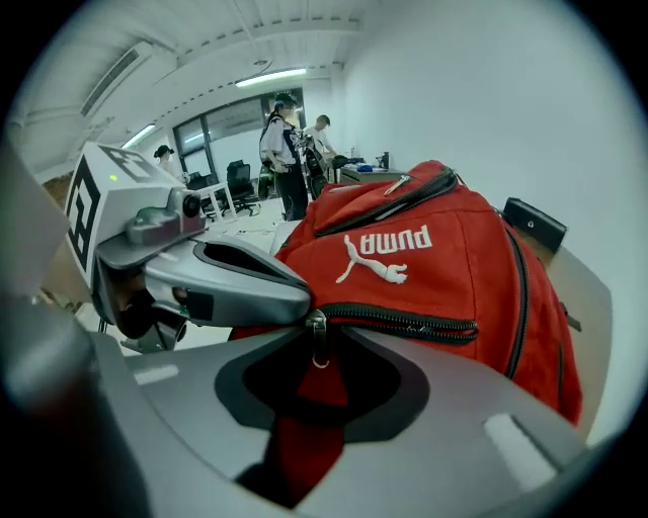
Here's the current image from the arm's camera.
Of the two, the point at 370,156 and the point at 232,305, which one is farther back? The point at 370,156
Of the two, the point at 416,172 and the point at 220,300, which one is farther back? The point at 416,172
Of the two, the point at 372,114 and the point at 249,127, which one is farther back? The point at 249,127
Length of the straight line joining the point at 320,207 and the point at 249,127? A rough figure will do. About 388 centimetres
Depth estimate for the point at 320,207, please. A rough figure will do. About 26 centimetres
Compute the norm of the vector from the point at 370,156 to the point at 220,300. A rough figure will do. About 223 centimetres
